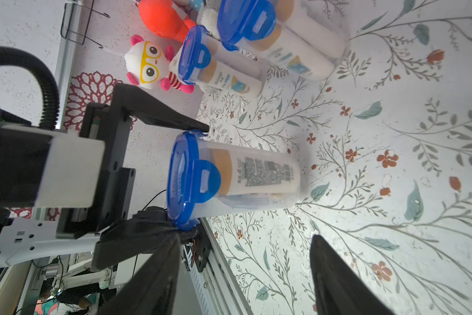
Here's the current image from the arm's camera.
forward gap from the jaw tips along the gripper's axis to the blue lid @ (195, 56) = 25.3 centimeters.
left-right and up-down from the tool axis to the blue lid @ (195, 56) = Left: 7.8 centimeters, up: 5.3 centimeters.
